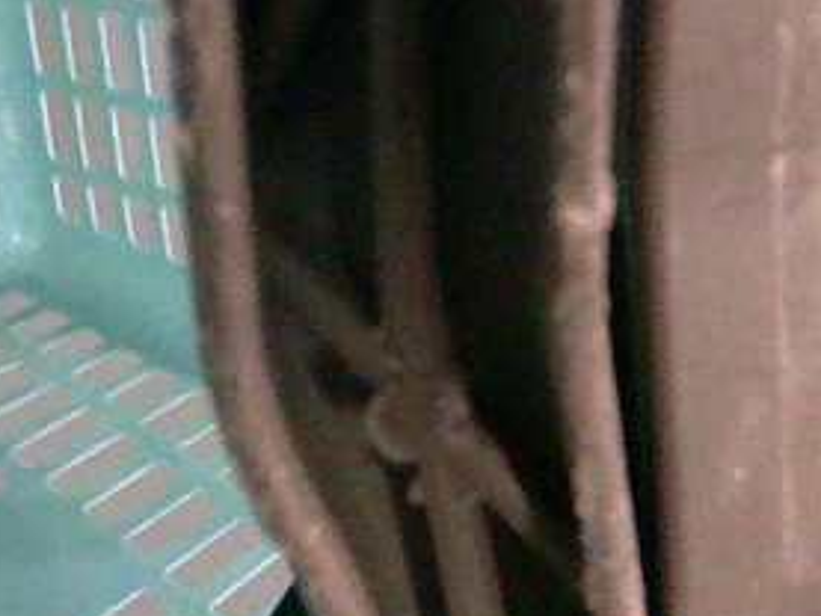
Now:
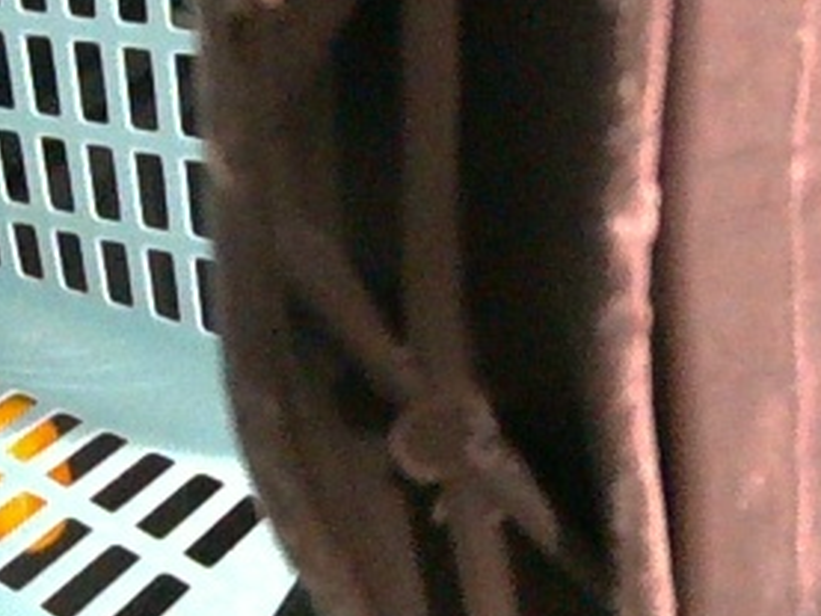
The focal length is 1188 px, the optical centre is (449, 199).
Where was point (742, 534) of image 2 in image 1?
moved
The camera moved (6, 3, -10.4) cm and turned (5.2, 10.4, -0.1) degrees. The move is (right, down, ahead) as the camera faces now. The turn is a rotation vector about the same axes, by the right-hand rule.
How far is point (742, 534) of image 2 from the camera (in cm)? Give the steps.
In image 1: it moved, so can't triangulate
Depth by eye ≈ 8.0 cm
